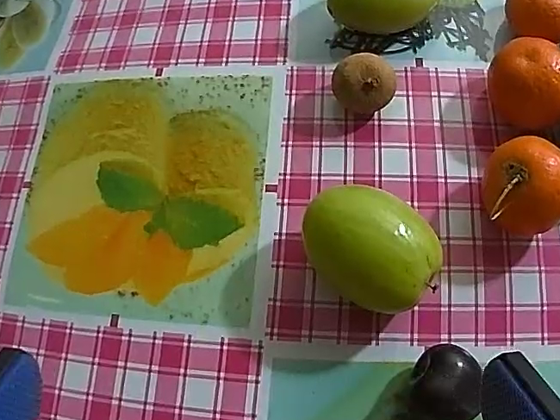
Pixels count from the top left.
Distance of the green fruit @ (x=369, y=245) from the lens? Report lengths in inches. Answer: 6.6 in
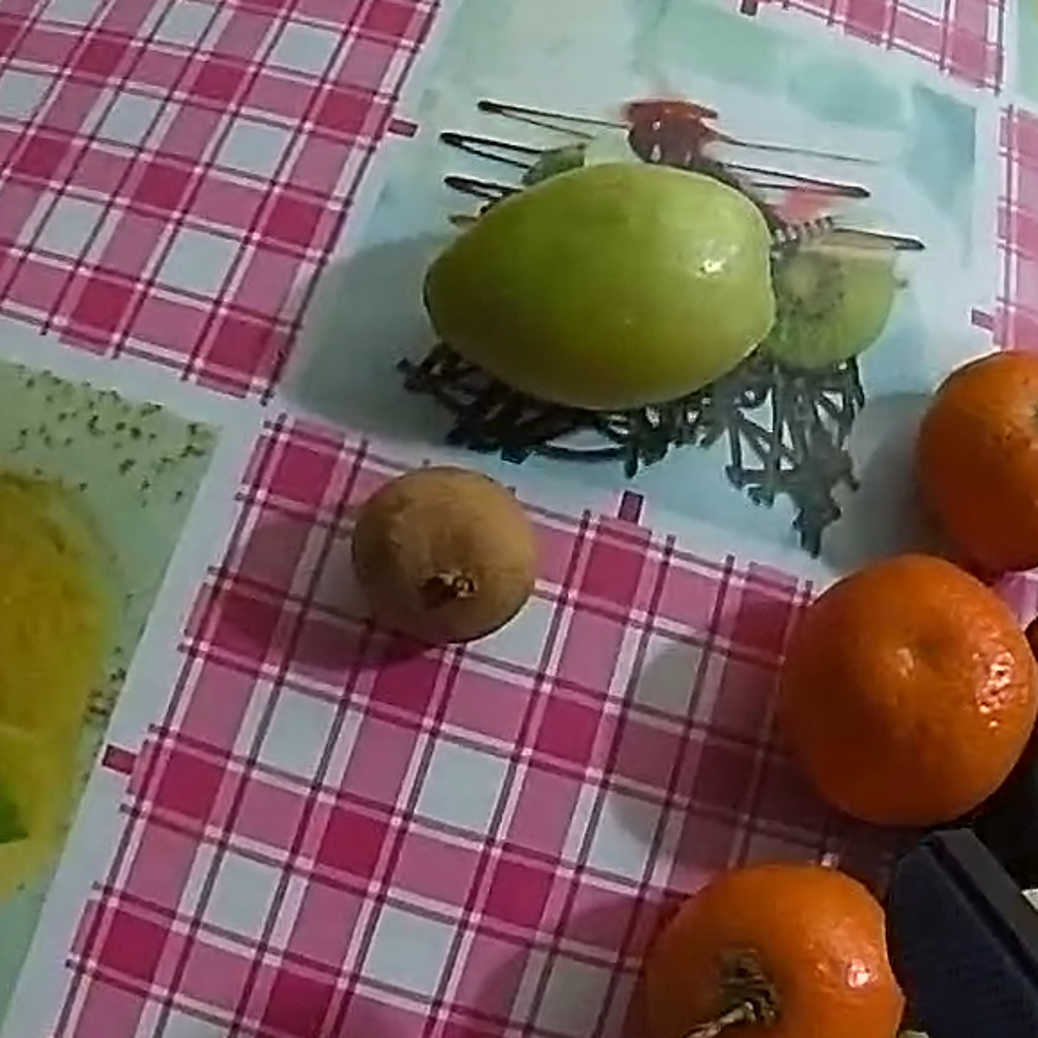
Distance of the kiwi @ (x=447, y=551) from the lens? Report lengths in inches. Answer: 6.1 in
